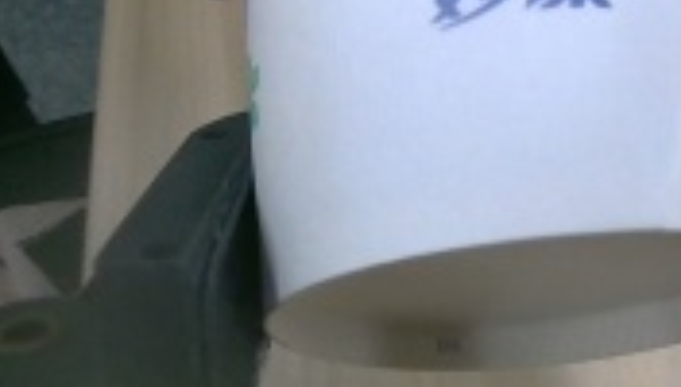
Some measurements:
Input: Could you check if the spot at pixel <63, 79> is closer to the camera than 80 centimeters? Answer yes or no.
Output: no
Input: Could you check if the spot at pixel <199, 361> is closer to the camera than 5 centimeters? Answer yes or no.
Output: no
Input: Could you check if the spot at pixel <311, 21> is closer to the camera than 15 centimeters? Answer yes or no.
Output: yes
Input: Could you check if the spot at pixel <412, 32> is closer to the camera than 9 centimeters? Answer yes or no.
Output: yes
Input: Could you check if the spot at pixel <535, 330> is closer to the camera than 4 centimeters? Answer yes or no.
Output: no
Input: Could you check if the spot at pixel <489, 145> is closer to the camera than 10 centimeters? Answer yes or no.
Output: yes
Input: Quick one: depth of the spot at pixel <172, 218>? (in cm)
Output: 7 centimeters
